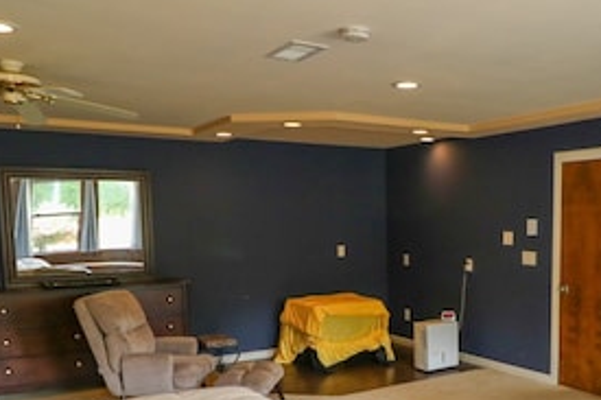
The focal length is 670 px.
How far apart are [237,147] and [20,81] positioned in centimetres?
313

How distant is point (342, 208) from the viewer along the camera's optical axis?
760 centimetres

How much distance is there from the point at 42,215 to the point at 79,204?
0.30 metres

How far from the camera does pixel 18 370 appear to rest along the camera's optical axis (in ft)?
19.3

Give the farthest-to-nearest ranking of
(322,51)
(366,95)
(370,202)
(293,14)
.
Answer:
(370,202), (366,95), (322,51), (293,14)

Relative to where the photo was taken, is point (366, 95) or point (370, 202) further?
point (370, 202)

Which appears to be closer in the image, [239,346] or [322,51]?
[322,51]

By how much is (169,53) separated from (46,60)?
0.68 m

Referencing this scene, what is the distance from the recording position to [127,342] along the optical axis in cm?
505

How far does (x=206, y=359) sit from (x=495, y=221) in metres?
2.91

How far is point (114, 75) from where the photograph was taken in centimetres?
436

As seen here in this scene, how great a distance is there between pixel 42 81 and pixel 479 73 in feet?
8.54

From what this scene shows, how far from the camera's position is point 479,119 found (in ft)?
18.6

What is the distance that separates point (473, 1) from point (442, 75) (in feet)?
4.33

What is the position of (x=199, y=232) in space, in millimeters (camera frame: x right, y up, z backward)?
(-931, -350, -6958)

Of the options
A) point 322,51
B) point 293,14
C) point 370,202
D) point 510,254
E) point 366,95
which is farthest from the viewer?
point 370,202

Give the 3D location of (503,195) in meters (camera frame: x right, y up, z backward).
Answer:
(1.88, 0.05, -6.08)

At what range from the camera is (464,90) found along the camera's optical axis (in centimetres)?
448

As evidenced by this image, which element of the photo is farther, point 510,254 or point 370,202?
point 370,202

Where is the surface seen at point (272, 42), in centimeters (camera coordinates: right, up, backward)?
(-10, 73, -346)

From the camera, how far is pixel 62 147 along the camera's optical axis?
654 centimetres

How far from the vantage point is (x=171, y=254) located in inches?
269

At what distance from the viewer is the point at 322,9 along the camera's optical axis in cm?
294
